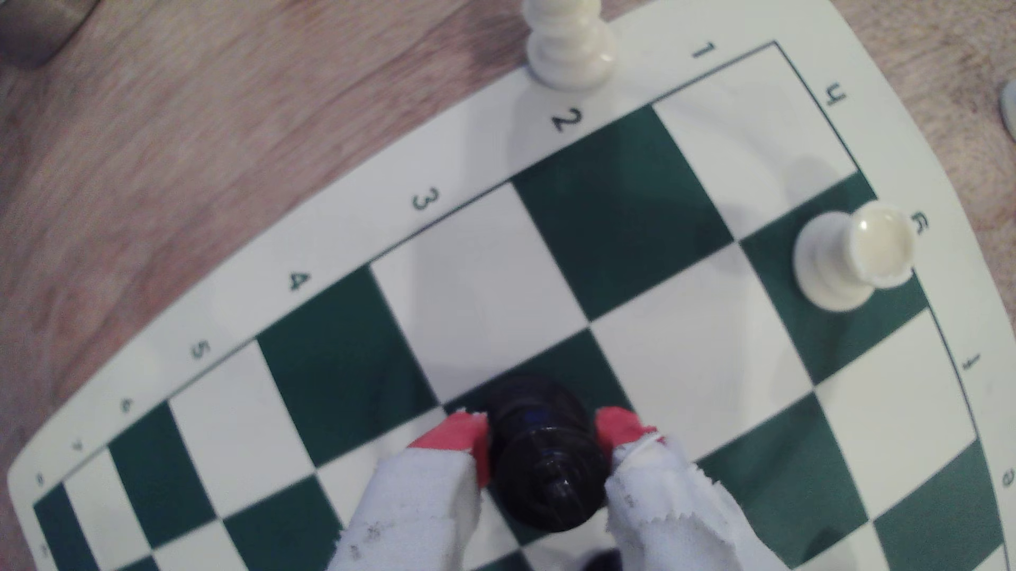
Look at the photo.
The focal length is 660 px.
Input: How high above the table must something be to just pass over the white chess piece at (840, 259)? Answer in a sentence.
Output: It reaches 0.035 meters.
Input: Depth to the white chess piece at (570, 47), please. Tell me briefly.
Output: Looks like 0.134 meters.
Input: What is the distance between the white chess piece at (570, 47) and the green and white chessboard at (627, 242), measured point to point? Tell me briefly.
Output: Roughly 0.045 meters.
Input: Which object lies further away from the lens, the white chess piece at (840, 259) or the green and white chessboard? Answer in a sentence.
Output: The green and white chessboard lies farther out.
